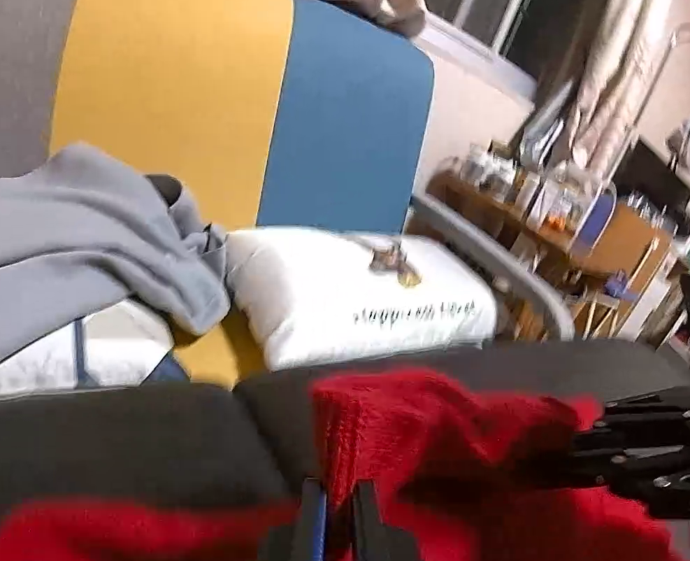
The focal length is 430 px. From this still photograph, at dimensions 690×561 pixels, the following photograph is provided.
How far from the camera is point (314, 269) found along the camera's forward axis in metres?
0.638

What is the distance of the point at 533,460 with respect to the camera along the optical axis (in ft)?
0.601

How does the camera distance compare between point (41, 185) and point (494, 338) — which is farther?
point (494, 338)

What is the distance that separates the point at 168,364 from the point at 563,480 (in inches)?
16.68

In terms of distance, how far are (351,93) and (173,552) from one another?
0.840 meters

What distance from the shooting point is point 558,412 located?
0.181 meters

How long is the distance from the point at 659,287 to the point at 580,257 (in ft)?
4.498

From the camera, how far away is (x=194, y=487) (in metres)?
0.197

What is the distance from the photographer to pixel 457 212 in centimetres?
147.4

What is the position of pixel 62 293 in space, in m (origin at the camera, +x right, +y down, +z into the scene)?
(-0.300, -0.001, 0.389)

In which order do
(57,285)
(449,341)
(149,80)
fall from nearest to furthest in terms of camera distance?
(57,285)
(149,80)
(449,341)

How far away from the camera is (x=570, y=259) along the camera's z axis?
3.521 ft

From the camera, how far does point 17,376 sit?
1.127 ft

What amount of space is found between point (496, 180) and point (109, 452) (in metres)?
1.350

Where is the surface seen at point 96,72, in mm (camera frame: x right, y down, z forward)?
(-372, -347, 532)

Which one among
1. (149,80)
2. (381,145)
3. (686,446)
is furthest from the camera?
(381,145)

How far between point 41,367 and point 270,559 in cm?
41.8

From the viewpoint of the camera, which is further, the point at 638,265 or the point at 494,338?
the point at 638,265

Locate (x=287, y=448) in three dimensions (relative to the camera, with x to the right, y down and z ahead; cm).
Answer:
(-3.5, 10.1, 24.3)

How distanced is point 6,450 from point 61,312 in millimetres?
252

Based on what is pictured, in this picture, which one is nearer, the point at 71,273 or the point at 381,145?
the point at 71,273

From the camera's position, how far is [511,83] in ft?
4.681

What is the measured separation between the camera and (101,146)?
577 mm
